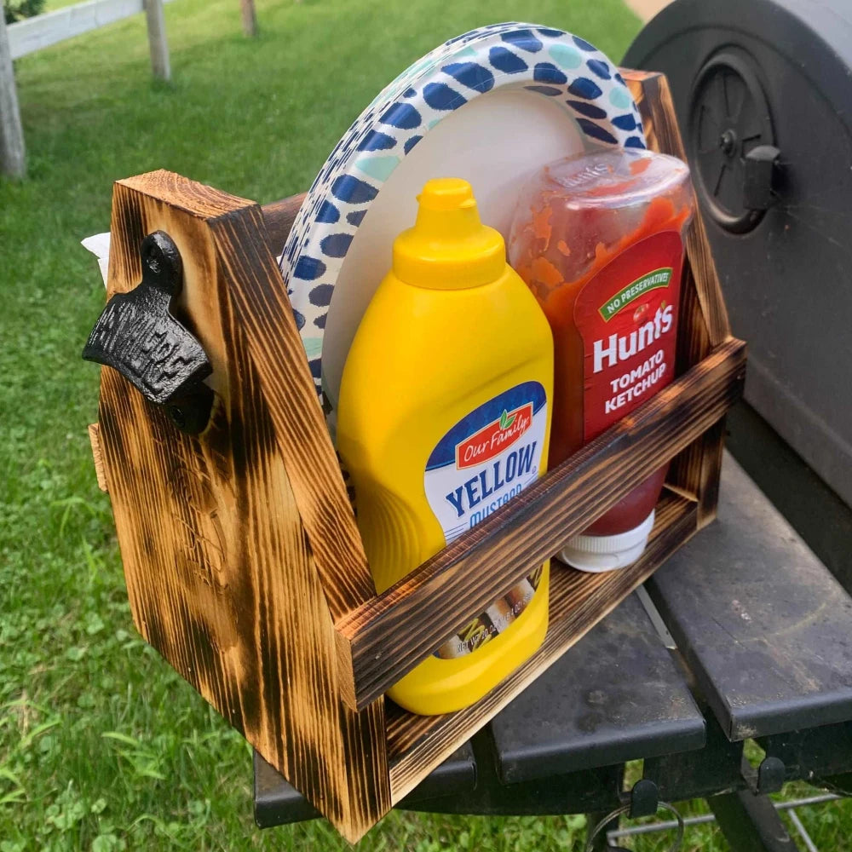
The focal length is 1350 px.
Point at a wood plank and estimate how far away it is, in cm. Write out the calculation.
Position in the image: (233, 515)
Edge pixels: (156, 172), (350, 837)
Size in pixels = sqrt((350 - 156)^2 + (837 - 172)^2) = 693 px
Physical size: about 28.3 cm
Distance = focal length * physical size / size in pixels = 1350 * 28.3 / 693 = 55.1 cm
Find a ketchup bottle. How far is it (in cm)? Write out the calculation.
Position in the image: (607, 309)
Edge pixels: (604, 152), (607, 568)
Size in pixels = sqrt((607 - 604)^2 + (568 - 152)^2) = 416 px
Physical size: about 18.7 cm
Distance = focal length * physical size / size in pixels = 1350 * 18.7 / 416 = 60.7 cm
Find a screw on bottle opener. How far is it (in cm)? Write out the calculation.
Position in the image: (156, 340)
Edge pixels: (142, 241), (181, 430)
Size in pixels = sqrt((181 - 142)^2 + (430 - 241)^2) = 193 px
Physical size: about 7.2 cm
Distance = focal length * physical size / size in pixels = 1350 * 7.2 / 193 = 50.4 cm
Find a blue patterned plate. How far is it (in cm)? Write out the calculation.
Position in the image: (440, 135)
Edge pixels: (290, 296), (584, 40)
Size in pixels = sqrt((584 - 290)^2 + (296 - 40)^2) = 390 px
Physical size: about 16.1 cm
Distance = focal length * physical size / size in pixels = 1350 * 16.1 / 390 = 55.7 cm
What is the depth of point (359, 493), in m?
0.553
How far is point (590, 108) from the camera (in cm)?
61.0
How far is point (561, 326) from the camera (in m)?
0.591
